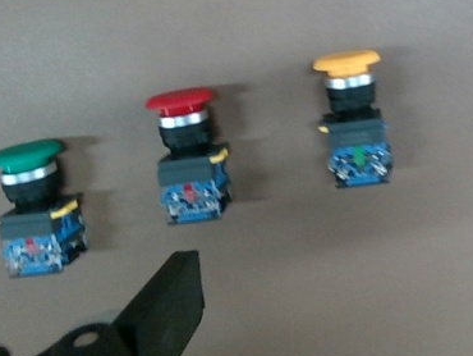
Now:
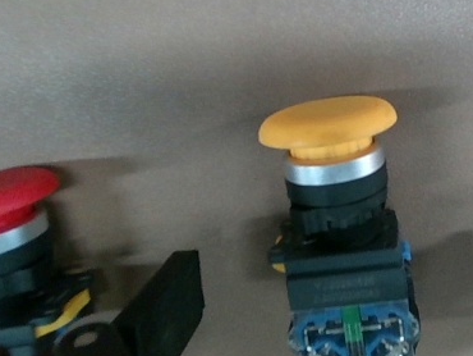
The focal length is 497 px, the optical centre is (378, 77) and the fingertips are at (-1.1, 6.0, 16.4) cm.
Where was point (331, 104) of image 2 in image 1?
[347, 52]
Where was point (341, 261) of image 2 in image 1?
[352, 125]
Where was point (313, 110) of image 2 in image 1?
[338, 54]
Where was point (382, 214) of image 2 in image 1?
[372, 106]
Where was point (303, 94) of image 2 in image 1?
[332, 48]
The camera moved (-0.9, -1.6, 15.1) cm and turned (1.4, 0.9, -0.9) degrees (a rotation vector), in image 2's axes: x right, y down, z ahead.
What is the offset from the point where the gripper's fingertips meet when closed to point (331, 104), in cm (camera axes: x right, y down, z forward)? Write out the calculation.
In image 1: (347, 52)
Lens distortion: small
Corrected for the turn = (347, 52) rotated by (-1.4, -0.9, 0.9) degrees = (339, 64)
Shift in y = 64 − 104 = -40 px
Pixels from centre = 64 − 77 = -13 px
Depth = (focal length × move down − pixels from centre × move ahead) / shift = (497 × (-1.6) − (-13) × 15.1) / (-40) = (-795.2 − (-196.3)) / (-40) = -598.9 / (-40) = 15.0 cm
Right of the camera = (x − centre x) × depth / focal length = (331 − 378) × 15.0 / 497 = -1.4 cm
Down from the camera = (y − centre y) × depth / focal length = (104 − 77) × 15.0 / 497 = 0.8 cm
From the fingertips = (right, down, depth) − fingertips = (-1.4, 0.8, 15.0) − (-1.1, 6.0, 16.4) = (-0.3, -5.2, -1.4) cm
If I closed now, would that point be between the fingertips? no
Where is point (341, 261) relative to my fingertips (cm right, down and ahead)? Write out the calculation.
In image 1: (352, 125)
Lens distortion: small
Corrected for the turn = (352, 125) rotated by (-1.4, -0.9, 0.9) degrees = (343, 137)
Shift in y = 137 − 261 = -124 px
Pixels from centre = 137 − 77 = 60 px
Depth = (focal length × move down − pixels from centre × move ahead) / shift = (497 × (-1.6) − 60 × 15.1) / (-124) = (-795.2 − 906) / (-124) = -1701.2 / (-124) = 13.7 cm
Right of the camera = (x − centre x) × depth / focal length = (341 − 378) × 13.7 / 497 = -1.0 cm
Down from the camera = (y − centre y) × depth / focal length = (261 − 77) × 13.7 / 497 = 5.1 cm
From the fingertips = (right, down, depth) − fingertips = (-1.0, 5.1, 13.7) − (-1.1, 6.0, 16.4) = (0.1, -0.9, -2.7) cm
If I closed now, would that point be between the fingertips? maybe
